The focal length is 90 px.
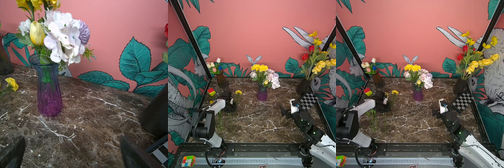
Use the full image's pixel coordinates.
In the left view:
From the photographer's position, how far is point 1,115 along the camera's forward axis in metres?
0.336

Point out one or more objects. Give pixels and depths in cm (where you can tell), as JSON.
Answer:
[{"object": "yellow tulip", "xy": [37, 33], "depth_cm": 19.2}, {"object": "purple glass vase", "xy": [49, 100]}]

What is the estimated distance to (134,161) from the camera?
0.078m

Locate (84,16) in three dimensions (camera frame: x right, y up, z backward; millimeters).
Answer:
(2, 327, -503)

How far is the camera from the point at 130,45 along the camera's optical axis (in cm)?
52.9

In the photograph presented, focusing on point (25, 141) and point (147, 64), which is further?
point (147, 64)

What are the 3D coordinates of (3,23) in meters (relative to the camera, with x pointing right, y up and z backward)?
(-0.552, 0.390, -0.585)

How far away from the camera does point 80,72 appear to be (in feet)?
2.156

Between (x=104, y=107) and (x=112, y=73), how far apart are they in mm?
238

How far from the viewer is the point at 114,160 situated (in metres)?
0.297

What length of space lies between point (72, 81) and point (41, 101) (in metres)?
0.296

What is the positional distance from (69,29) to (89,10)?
397 millimetres

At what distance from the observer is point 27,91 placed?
466 mm

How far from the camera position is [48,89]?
0.307 meters

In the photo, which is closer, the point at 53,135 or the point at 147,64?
the point at 53,135

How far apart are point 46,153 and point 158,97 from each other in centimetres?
41.7

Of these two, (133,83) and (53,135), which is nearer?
(53,135)

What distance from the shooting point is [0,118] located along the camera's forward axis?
0.326 m
